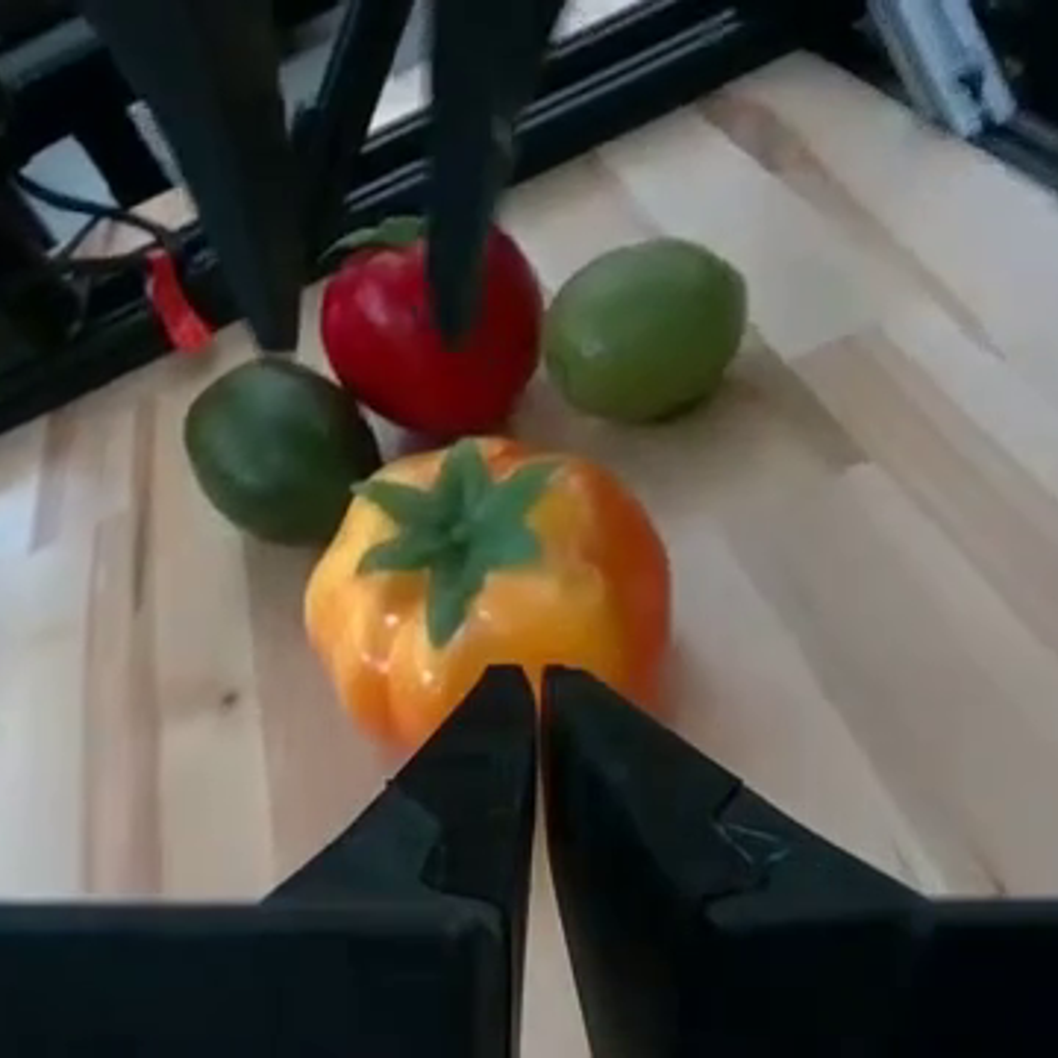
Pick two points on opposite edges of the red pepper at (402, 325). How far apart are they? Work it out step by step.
Actual size ≈ 6.6 cm
Edges: (320, 315), (538, 344)
Apparent size = √((538 - 320)² + (344 - 315)²) = 220 px
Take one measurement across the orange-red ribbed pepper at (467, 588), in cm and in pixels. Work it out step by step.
Actual size ≈ 7.7 cm
Edges: (308, 618), (666, 552)
Apparent size = √((666 - 308)² + (618 - 552)²) = 364 px
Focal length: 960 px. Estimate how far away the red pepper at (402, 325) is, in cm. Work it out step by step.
Distance = focal length × actual size / apparent size = 960 × 6.6 / 220 = 28.8 cm
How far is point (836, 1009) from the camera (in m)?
0.04
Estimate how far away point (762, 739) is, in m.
0.20
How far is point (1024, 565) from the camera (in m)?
0.21
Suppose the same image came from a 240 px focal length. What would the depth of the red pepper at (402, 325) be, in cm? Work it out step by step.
Distance = focal length × actual size / apparent size = 240 × 6.6 / 220 = 7.2 cm
